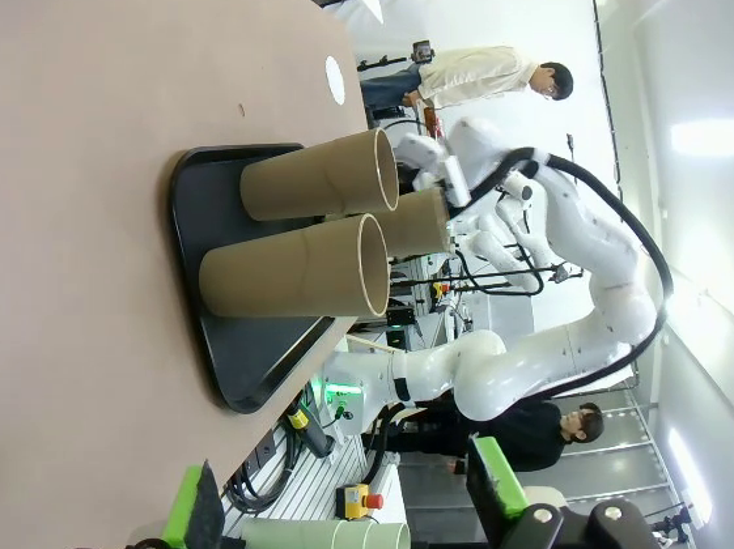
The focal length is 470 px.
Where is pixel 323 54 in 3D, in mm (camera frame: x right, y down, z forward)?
(-77, -408, 812)

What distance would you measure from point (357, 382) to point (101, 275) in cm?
67.9

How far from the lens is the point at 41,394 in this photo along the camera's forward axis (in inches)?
9.31

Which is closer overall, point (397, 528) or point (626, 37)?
point (397, 528)

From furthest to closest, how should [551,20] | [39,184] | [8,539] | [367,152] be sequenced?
[551,20] → [367,152] → [39,184] → [8,539]

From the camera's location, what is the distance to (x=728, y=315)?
2950 mm

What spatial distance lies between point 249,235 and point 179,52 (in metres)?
0.21

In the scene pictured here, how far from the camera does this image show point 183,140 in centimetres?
40.5

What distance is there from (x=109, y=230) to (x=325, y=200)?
8.88 inches

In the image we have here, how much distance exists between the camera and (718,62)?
2.59 meters

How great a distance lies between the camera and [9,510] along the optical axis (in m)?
0.19

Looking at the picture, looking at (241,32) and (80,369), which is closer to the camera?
(80,369)

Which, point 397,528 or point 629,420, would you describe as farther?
point 629,420

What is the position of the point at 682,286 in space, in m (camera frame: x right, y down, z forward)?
(2.842, 0.098, 3.628)

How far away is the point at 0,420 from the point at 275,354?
35.4cm

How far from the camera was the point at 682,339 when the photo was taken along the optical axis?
11.991 feet

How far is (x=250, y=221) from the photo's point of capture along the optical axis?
51.5 centimetres

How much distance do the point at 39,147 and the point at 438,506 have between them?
3.43m

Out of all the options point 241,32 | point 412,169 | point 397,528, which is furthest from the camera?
point 412,169

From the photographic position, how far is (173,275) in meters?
0.38

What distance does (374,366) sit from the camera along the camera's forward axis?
3.077ft

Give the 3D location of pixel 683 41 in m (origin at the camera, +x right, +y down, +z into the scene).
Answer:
(2.635, -1.932, 2.970)

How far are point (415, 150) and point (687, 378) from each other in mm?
4168
